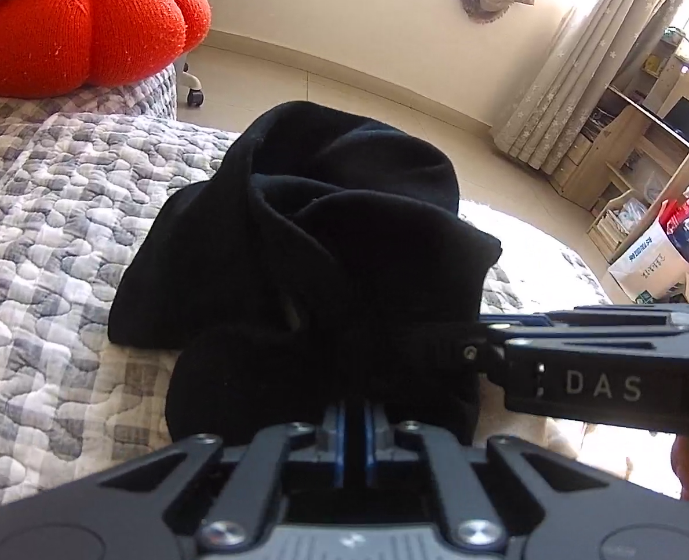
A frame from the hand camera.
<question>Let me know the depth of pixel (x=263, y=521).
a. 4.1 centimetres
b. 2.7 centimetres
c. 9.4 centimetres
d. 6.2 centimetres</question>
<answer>d.</answer>
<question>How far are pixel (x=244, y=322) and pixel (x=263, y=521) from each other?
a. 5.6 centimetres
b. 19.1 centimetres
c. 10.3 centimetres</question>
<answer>c.</answer>
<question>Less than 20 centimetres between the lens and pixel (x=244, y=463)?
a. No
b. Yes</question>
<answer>b.</answer>
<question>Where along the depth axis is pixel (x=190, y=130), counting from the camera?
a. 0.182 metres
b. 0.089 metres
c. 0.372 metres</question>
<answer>c.</answer>
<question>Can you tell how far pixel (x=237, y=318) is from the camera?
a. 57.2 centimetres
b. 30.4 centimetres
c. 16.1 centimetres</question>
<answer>c.</answer>
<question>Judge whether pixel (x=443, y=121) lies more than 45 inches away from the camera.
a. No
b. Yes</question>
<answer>b.</answer>
